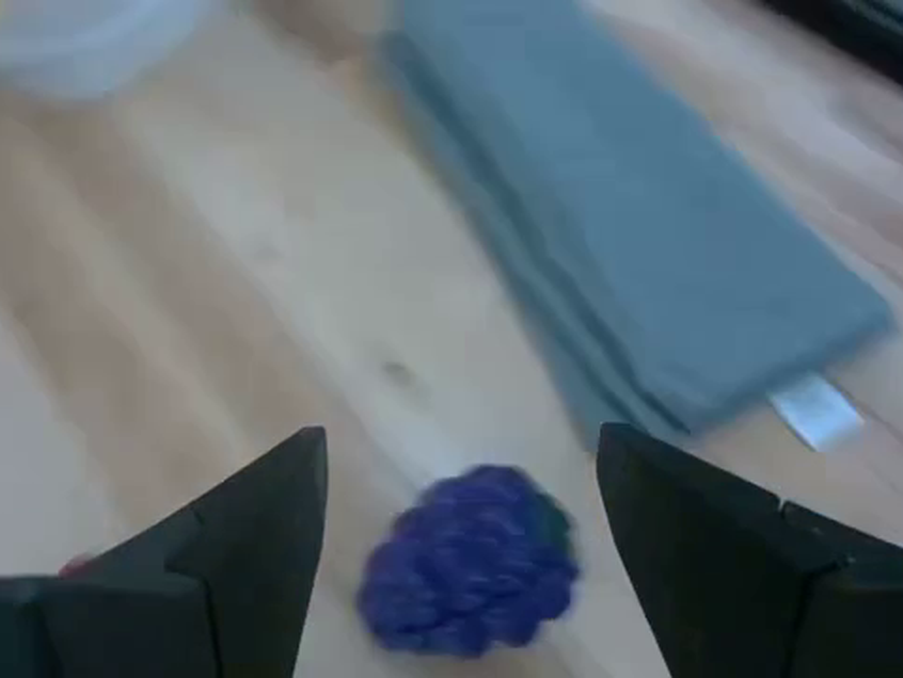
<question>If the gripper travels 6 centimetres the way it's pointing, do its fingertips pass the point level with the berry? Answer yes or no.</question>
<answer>Yes.</answer>
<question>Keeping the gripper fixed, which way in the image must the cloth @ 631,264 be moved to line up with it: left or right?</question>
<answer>Left.</answer>
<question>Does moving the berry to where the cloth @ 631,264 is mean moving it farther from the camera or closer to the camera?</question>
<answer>Farther.</answer>
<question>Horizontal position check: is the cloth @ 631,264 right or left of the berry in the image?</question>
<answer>Right.</answer>
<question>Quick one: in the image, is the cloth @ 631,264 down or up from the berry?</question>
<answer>Up.</answer>
